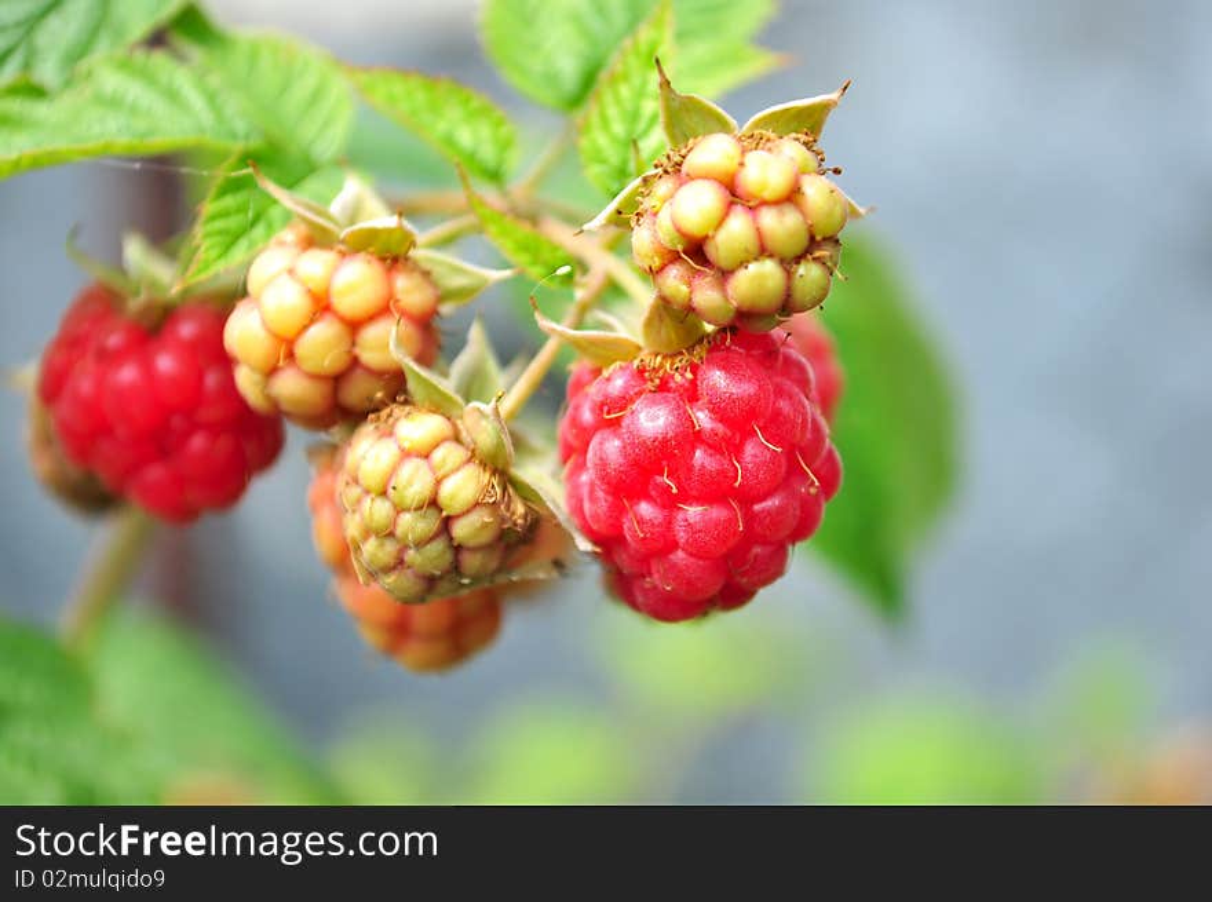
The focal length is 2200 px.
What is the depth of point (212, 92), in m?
0.153
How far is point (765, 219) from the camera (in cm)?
12.8
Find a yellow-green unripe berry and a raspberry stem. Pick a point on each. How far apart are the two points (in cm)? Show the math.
Yellow-green unripe berry: at (426, 506), depth ≈ 13.7 cm
Raspberry stem: at (552, 346), depth ≈ 14.1 cm
Offset across the image ≈ 1.3 cm
Depth offset = 14.1 − 13.7 = 0.4 cm
Total distance = √(offset across the image² + depth offset²) = √(1.3² + 0.4²) = 1.4 cm
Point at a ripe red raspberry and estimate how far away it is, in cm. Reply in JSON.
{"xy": [697, 471], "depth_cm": 13.7}
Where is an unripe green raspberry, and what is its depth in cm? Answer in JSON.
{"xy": [741, 227], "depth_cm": 12.8}
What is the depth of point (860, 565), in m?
0.193
